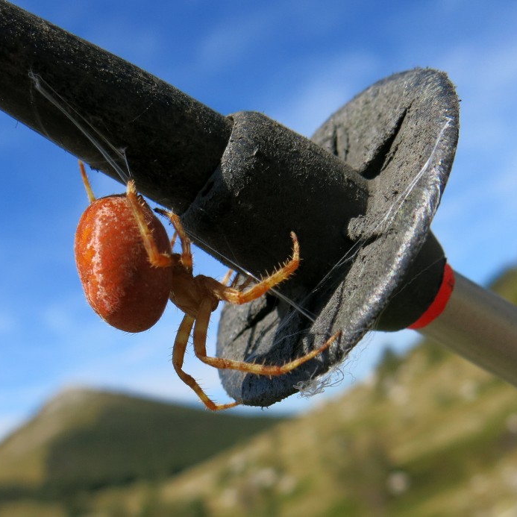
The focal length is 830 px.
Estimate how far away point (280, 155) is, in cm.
12.9
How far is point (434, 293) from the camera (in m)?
0.14
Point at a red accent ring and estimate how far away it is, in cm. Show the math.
Location: (437, 300)
Edge pixels: (413, 330), (453, 271)
Span in the image = sqrt((453 - 413)^2 + (330 - 271)^2) = 71 px
True span: about 1.2 cm
Depth = focal length * true span / span in the image = 830 * 1.2 / 71 = 14.0 cm
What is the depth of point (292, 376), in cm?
12.8
